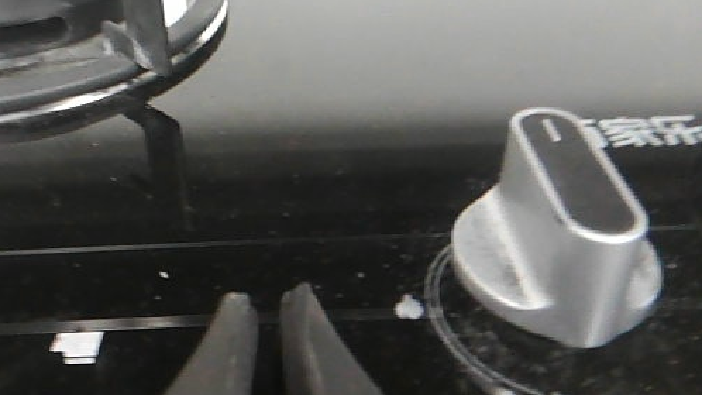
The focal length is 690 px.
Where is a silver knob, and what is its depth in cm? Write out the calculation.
Position in the image: (560, 226)
Edge pixels: (521, 327), (611, 161)
Apparent size = √((611 − 521)² + (327 − 161)²) = 189 px
Real size ≈ 3.8 cm
Distance from the camera = focal length × real size / apparent size = 690 × 3.8 / 189 = 13.9 cm
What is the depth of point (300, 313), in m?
0.104
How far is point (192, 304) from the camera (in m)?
0.167
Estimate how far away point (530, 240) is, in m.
0.142
